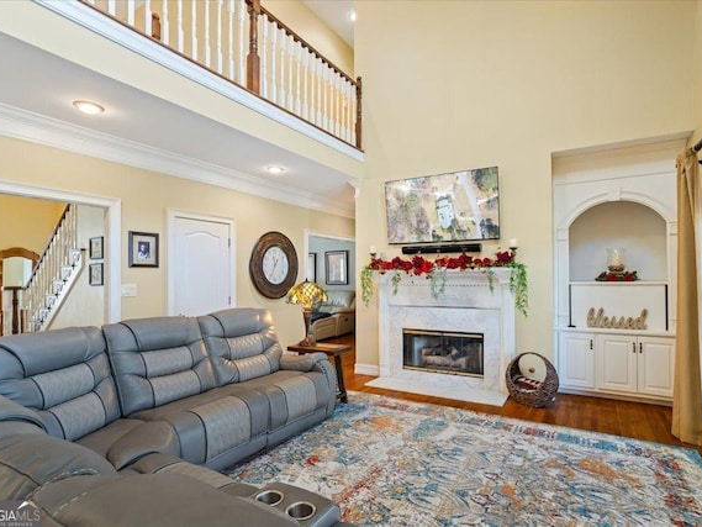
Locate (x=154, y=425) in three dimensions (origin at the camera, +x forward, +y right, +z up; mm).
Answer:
(2265, -1125, -927)

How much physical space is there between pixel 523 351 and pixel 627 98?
2859 mm

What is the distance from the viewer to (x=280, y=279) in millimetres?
5891

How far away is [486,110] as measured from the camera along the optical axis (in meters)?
4.67

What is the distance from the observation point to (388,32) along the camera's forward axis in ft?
17.6

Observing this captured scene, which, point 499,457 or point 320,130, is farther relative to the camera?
point 320,130

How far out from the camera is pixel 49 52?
2364 millimetres

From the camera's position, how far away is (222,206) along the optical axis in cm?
505

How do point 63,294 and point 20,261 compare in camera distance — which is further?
point 20,261

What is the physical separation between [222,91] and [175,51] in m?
0.47

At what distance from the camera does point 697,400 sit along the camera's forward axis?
305 cm

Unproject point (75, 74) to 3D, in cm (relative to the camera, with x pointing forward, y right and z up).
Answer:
(262, -182, 125)

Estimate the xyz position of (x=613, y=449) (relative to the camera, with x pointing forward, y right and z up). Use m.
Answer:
(2.93, 2.00, -1.41)

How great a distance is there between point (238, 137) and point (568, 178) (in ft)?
12.1

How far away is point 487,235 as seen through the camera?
459 centimetres

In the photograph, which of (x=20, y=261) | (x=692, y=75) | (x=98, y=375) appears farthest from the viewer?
(x=20, y=261)

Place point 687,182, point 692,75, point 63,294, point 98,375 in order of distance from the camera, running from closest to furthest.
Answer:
point 98,375
point 687,182
point 692,75
point 63,294

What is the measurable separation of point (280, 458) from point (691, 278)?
3.50m

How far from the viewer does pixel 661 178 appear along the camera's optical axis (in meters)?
4.03

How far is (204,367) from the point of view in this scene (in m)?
3.09

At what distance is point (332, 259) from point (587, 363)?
653 centimetres

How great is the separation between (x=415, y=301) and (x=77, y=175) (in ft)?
12.5

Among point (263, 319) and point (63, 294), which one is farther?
point (63, 294)
